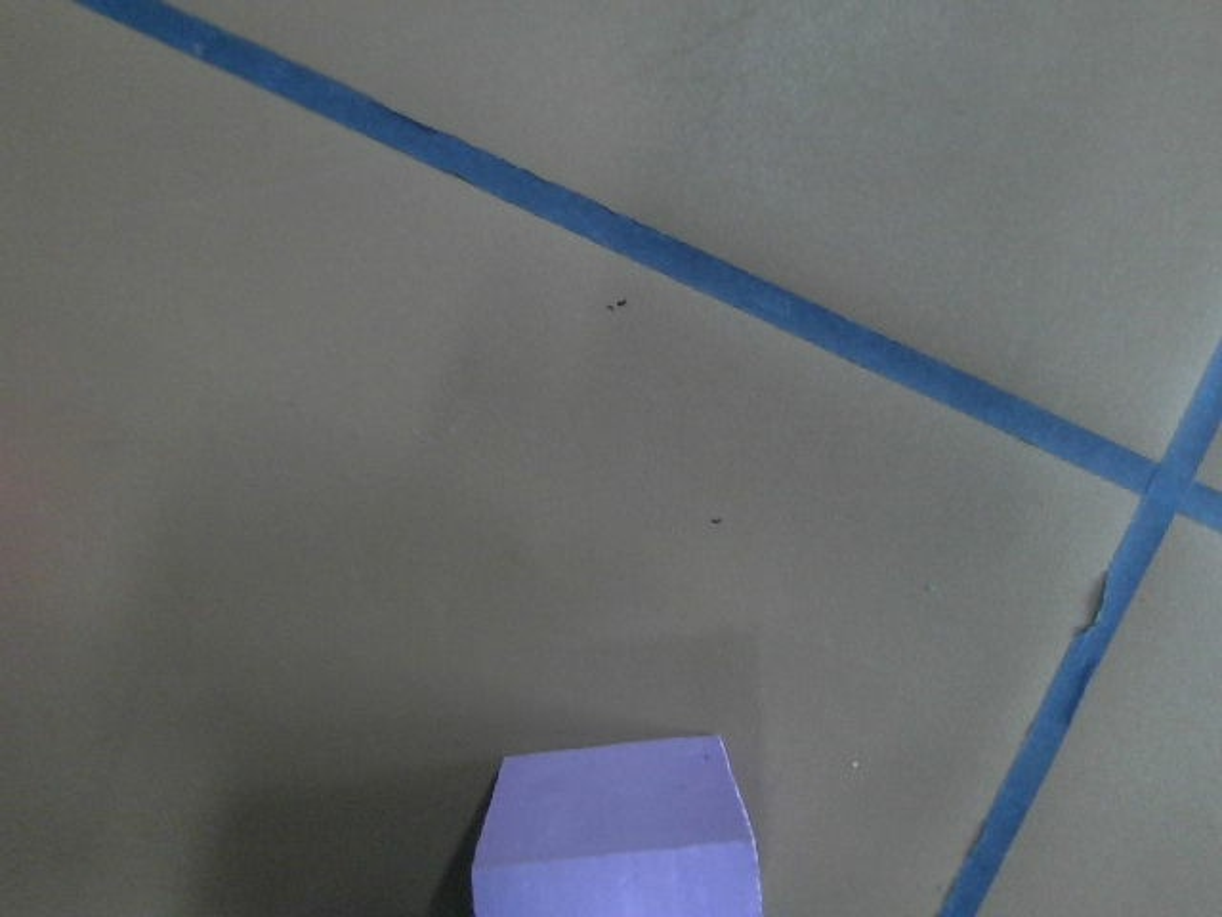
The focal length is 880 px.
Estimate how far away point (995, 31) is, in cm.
23.3
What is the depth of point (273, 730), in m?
0.241
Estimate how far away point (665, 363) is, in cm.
23.7
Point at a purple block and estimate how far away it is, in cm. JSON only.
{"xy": [634, 830], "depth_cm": 19.6}
